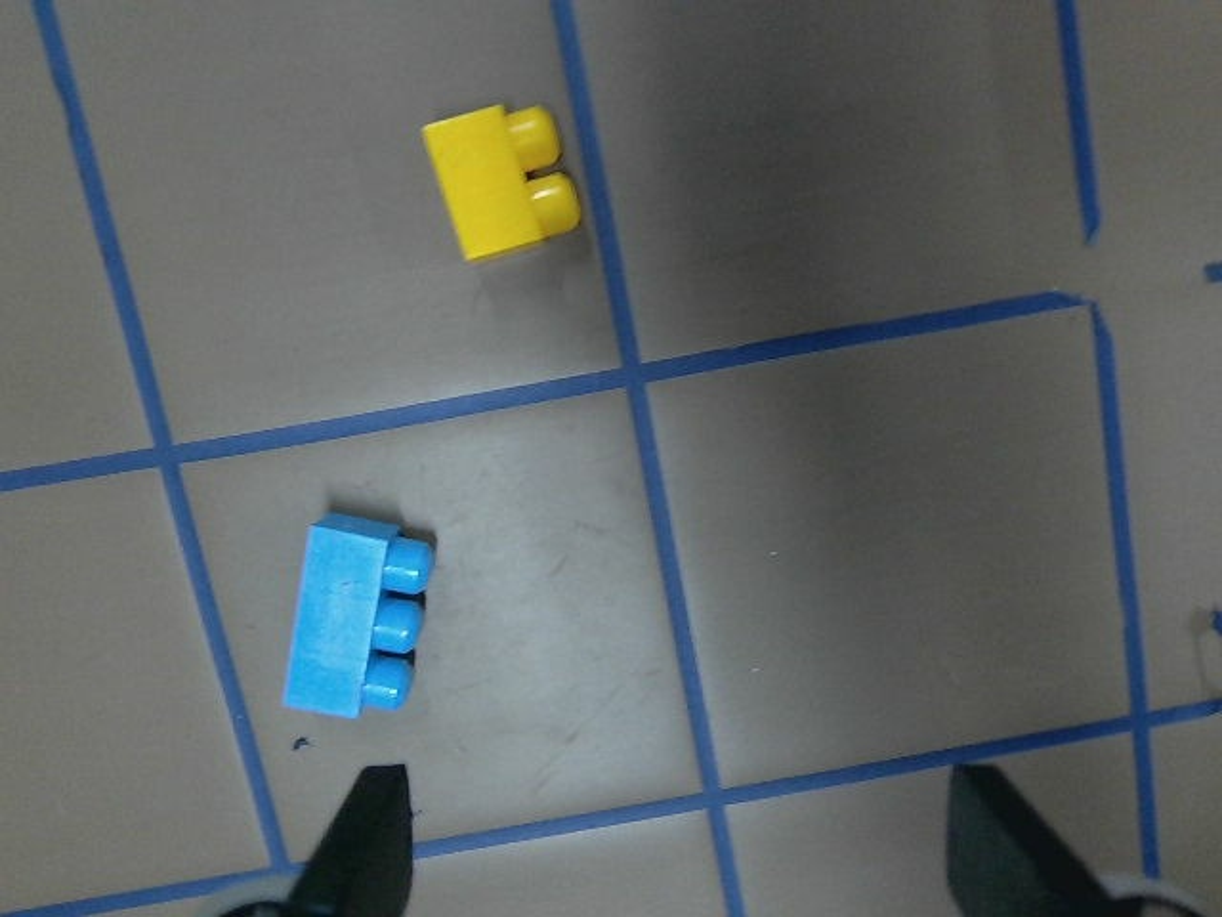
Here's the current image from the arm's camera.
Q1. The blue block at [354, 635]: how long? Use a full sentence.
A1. Measured along its longest side, the blue block at [354, 635] is about 10.0 cm.

